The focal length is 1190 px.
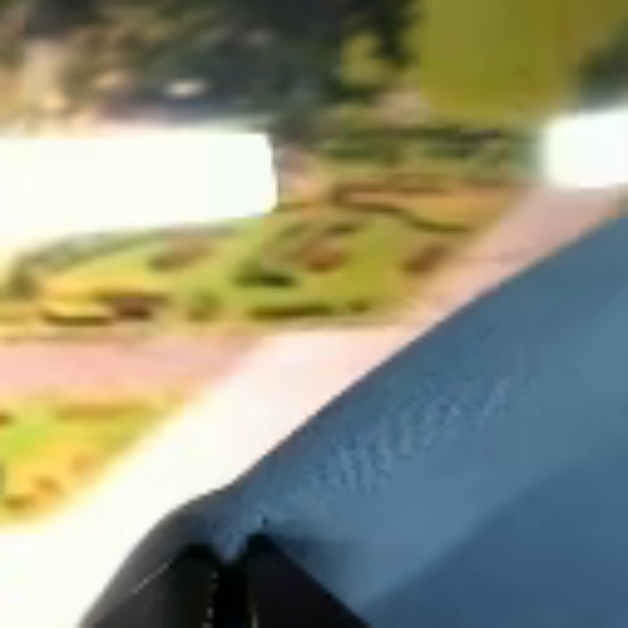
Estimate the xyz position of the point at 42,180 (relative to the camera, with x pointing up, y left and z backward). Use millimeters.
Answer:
(49, 100, -437)

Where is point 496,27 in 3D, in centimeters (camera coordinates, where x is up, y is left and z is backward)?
(12.2, -7.8, -52.4)

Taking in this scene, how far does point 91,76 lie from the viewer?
1.477 feet

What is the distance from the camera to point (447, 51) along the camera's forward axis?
51.4 cm

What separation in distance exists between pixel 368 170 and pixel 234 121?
61 millimetres

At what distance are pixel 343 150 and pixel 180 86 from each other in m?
0.074

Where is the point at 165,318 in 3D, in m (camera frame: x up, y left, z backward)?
(-0.002, 0.057, -0.456)

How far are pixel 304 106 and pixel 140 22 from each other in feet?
0.242

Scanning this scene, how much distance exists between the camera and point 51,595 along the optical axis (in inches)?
16.68

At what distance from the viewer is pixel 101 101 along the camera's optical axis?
45.1 cm

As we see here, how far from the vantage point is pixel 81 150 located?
44.5 centimetres

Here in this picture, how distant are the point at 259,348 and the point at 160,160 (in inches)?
3.28

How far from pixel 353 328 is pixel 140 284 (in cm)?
9.4

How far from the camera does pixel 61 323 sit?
0.436 m

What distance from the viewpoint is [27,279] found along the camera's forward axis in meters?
0.430

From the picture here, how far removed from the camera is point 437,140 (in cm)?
51.3

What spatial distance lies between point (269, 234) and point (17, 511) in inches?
5.86

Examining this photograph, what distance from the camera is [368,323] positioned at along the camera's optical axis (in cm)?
49.8
